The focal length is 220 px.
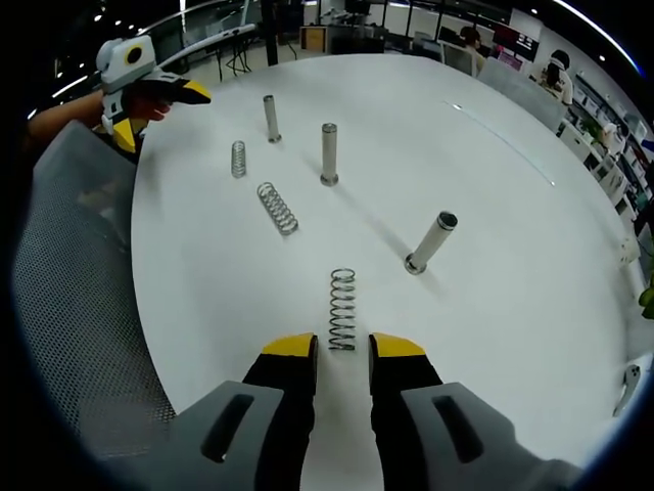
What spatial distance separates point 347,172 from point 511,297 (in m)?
0.19

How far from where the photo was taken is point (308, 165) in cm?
20.6

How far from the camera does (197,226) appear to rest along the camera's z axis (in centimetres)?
16.7

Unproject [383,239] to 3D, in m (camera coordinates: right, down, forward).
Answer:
(0.037, -0.003, 0.162)

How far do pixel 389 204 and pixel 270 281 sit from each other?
0.381 feet

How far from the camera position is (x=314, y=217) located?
6.78 inches

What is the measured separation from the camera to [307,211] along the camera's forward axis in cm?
17.5

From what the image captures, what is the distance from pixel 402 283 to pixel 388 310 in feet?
0.07

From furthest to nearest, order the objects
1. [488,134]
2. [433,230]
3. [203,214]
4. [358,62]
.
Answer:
1. [358,62]
2. [488,134]
3. [203,214]
4. [433,230]

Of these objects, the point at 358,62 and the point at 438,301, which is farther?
the point at 358,62

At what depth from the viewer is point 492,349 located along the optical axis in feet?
0.38

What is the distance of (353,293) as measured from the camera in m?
0.14

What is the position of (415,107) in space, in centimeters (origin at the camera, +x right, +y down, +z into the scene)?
(13.9, -23.5, 30.6)

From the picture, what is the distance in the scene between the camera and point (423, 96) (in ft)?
1.14

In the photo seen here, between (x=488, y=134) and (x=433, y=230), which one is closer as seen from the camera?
(x=433, y=230)

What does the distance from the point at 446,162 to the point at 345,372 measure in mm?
240

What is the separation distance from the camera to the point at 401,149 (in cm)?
22.7
